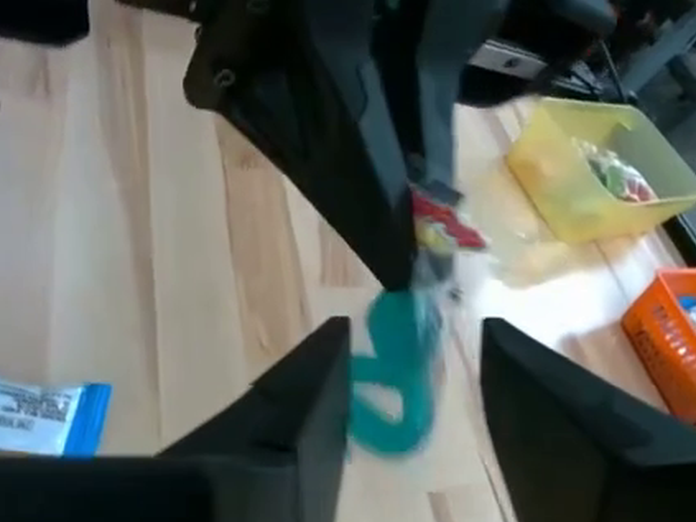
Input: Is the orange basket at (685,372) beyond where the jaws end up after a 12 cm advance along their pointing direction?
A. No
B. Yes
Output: B
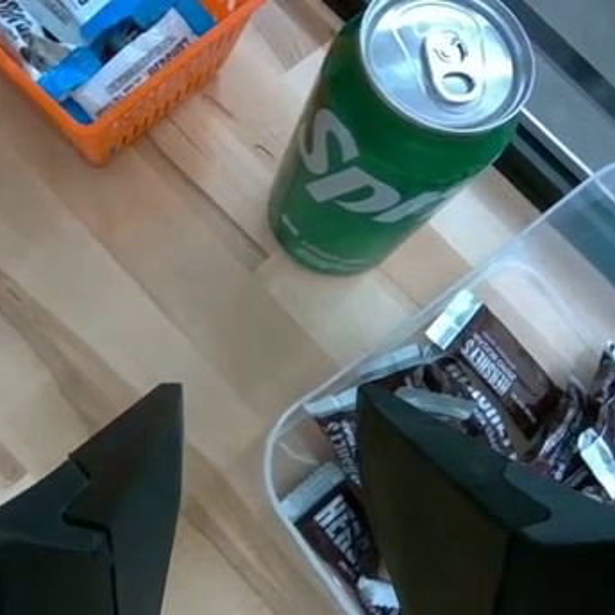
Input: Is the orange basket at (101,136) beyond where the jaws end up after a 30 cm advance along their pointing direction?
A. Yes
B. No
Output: B
